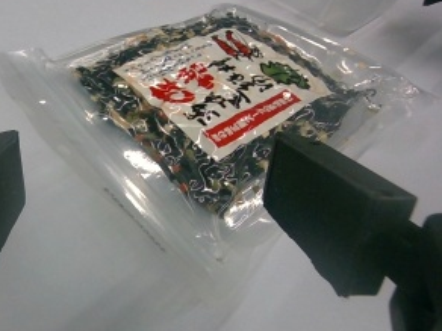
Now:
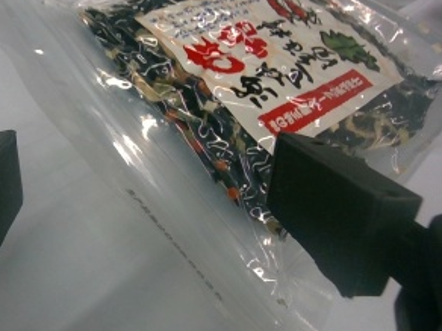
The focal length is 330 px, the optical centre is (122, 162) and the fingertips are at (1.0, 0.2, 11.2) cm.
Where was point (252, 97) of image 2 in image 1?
[199, 118]
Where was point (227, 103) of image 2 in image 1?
[180, 125]
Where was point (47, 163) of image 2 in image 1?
[49, 177]
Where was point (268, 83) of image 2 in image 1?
[212, 107]
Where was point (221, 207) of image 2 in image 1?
[177, 199]
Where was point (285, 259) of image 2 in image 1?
[221, 230]
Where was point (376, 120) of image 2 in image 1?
[301, 126]
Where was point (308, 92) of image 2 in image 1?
[245, 111]
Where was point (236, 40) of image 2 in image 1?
[190, 77]
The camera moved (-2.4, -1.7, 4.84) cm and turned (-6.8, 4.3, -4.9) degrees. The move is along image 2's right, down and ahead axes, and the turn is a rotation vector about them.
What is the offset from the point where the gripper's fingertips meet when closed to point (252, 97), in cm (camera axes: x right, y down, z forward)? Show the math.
Match in image 1: (199, 118)
Lens distortion: small
Corrected for the turn = (199, 118) rotated by (6.8, -4.3, 4.9) degrees = (180, 84)
Parallax in x = 180 - 252 = -72 px
Pixels from centre = 180 - 122 = 58 px
Depth = (focal length * move right - pixels from centre * move ahead) / parallax = (330 * (-2.4) - 58 * 4.84) / (-72) = (-792 - 280.72) / (-72) = -1072.72 / (-72) = 14.9 cm
Right of the camera = (x - centre x) * depth / focal length = (252 - 122) * 14.9 / 330 = 5.9 cm
Down from the camera = (y - centre y) * depth / focal length = (97 - 162) * 14.9 / 330 = -2.9 cm
From the fingertips = (right, down, depth) - fingertips = (5.9, -2.9, 14.9) - (1.0, 0.2, 11.2) = (4.9, -3.1, 3.7) cm
Between the fingers? no
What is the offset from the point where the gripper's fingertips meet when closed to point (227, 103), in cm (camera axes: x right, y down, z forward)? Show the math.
Match in image 1: (180, 125)
Lens distortion: small
Corrected for the turn = (180, 125) rotated by (6.8, -4.3, 4.9) degrees = (160, 89)
Parallax in x = 160 - 227 = -67 px
Pixels from centre = 160 - 122 = 38 px
Depth = (focal length * move right - pixels from centre * move ahead) / parallax = (330 * (-2.4) - 38 * 4.84) / (-67) = (-792 - 183.92) / (-67) = -975.92 / (-67) = 14.6 cm
Right of the camera = (x - centre x) * depth / focal length = (227 - 122) * 14.6 / 330 = 4.6 cm
Down from the camera = (y - centre y) * depth / focal length = (103 - 162) * 14.6 / 330 = -2.6 cm
From the fingertips = (right, down, depth) - fingertips = (4.6, -2.6, 14.6) - (1.0, 0.2, 11.2) = (3.6, -2.8, 3.4) cm
Between the fingers? no
